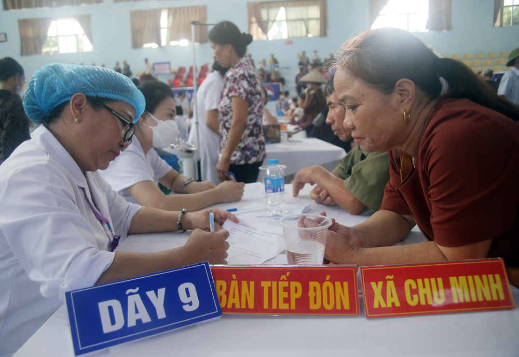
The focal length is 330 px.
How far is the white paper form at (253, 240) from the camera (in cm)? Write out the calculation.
Edges: (227, 240), (284, 240)
Real size: about 19.7 cm
Apparent size = 284 - 227 = 57 px
Depth = focal length * real size / apparent size = 330 * 19.7 / 57 = 114.1 cm
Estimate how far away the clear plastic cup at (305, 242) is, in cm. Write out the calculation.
Edges: (279, 222), (331, 222)
Real size: about 14.0 cm
Apparent size = 331 - 279 = 52 px
Depth = focal length * real size / apparent size = 330 * 14.0 / 52 = 88.8 cm
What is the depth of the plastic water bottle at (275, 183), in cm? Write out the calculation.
Edges: (273, 159), (275, 213)
Real size: about 25.7 cm
Apparent size = sqrt((275 - 273)^2 + (213 - 159)^2) = 54 px
Depth = focal length * real size / apparent size = 330 * 25.7 / 54 = 157.1 cm
